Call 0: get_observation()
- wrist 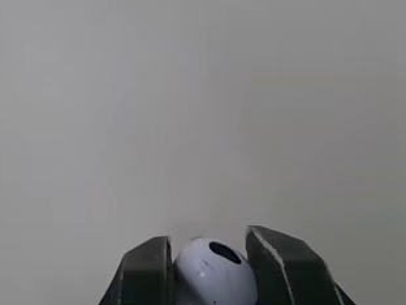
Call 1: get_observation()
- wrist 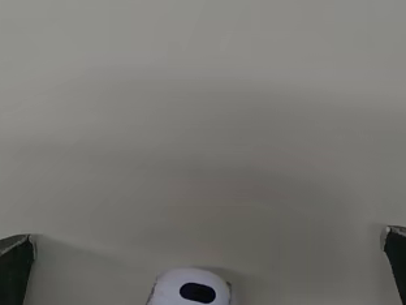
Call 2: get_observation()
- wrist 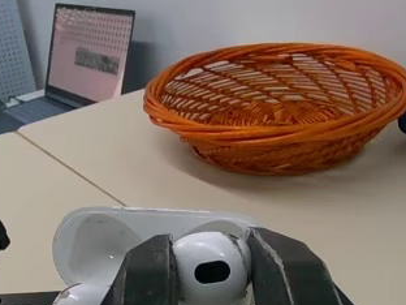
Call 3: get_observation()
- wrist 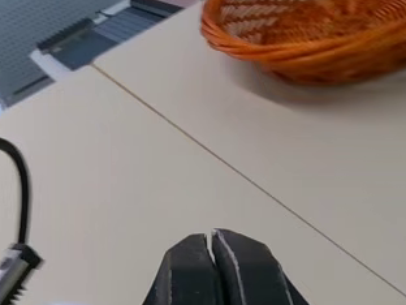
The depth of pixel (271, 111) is 0.528 m.
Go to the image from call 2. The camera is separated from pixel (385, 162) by 0.566 m.
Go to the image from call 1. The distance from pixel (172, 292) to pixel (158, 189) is 0.024 m.
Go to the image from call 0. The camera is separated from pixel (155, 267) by 0.078 m.
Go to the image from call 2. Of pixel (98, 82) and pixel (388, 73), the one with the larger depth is pixel (98, 82).
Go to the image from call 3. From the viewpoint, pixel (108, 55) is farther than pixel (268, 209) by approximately 0.345 m.
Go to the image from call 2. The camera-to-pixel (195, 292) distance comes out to 0.090 m.
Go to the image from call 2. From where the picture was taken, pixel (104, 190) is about 0.544 m away.
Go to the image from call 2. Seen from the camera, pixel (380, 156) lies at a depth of 0.576 m.
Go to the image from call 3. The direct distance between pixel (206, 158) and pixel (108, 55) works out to 0.339 m.
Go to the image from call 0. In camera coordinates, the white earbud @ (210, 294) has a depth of 0.084 m.
